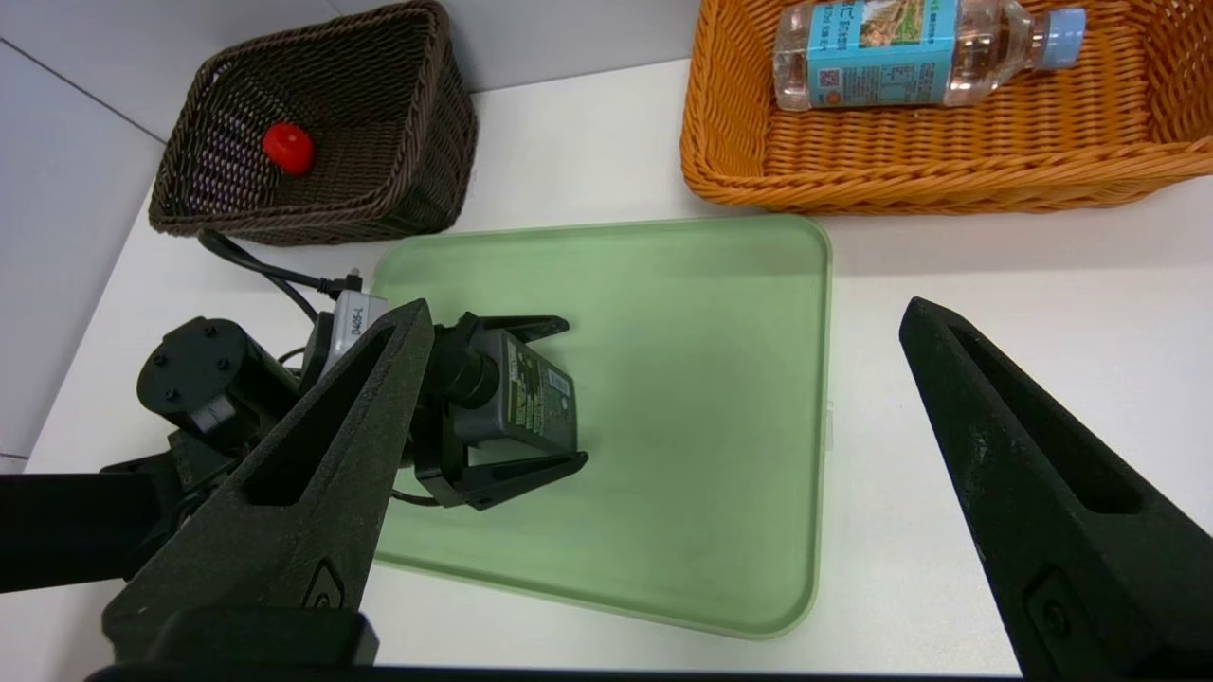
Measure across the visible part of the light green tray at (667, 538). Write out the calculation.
Actual size ~ 27.4 cm
Opposite edges: (602, 226), (602, 609)
Size in pixels = 609 - 226 = 383 px
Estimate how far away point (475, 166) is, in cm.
56.7
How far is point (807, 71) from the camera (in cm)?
40.4
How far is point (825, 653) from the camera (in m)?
0.332
